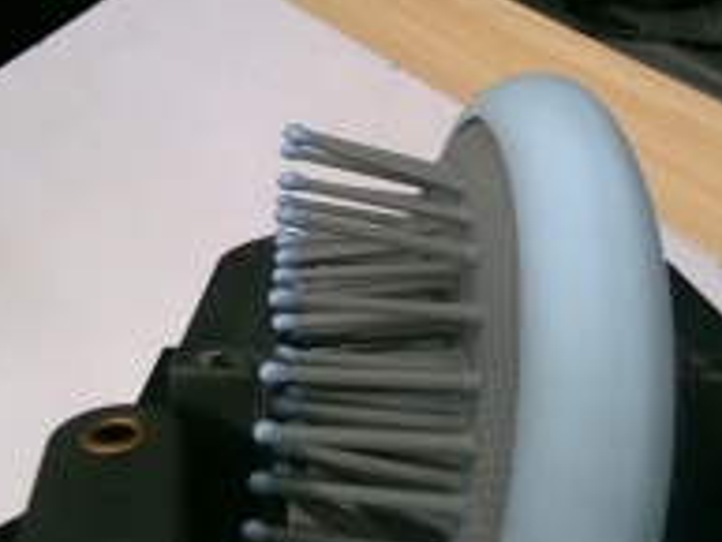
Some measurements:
* **pixel (106, 383) distance from lens:** 35.9cm
* **pixel (548, 158) camera distance:** 7.8cm
* **pixel (409, 274) depth estimate:** 8.7cm
* **pixel (465, 461) camera depth:** 7.8cm
* **distance from camera to pixel (705, 409):** 7.7cm
* **camera range to pixel (589, 379):** 6.8cm
